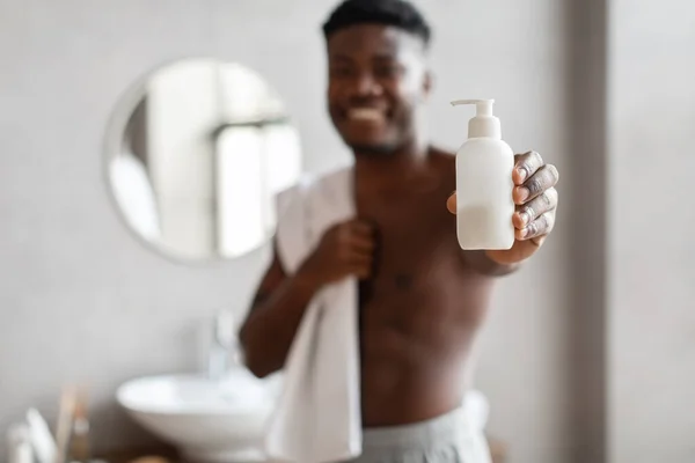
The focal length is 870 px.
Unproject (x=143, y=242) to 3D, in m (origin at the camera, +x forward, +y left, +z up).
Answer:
(1.93, 0.45, -0.02)

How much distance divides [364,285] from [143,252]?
93 centimetres

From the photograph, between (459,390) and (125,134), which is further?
(125,134)

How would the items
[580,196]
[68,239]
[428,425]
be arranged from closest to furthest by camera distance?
1. [428,425]
2. [68,239]
3. [580,196]

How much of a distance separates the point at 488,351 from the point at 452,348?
1154mm

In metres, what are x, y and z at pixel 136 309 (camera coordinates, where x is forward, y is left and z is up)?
(1.92, 0.47, -0.17)

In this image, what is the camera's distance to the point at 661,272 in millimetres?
2016

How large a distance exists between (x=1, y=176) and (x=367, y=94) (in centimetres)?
105

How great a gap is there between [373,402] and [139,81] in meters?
1.10

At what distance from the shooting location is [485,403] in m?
2.04

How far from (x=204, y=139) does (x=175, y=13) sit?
286mm

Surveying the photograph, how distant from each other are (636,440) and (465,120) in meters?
0.87

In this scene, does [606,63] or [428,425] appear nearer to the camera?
[428,425]

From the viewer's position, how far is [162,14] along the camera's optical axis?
192 cm

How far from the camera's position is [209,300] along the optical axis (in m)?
1.98

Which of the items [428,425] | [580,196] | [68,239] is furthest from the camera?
[580,196]

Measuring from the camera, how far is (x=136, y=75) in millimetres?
1918

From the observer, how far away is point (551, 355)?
224cm

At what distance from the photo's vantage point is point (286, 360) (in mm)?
1221

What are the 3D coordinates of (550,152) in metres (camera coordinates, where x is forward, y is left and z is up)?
(2.20, -0.52, 0.20)

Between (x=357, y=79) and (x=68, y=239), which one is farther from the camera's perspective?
(x=68, y=239)

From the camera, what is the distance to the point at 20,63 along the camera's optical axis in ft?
5.97

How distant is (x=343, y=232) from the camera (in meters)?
1.10
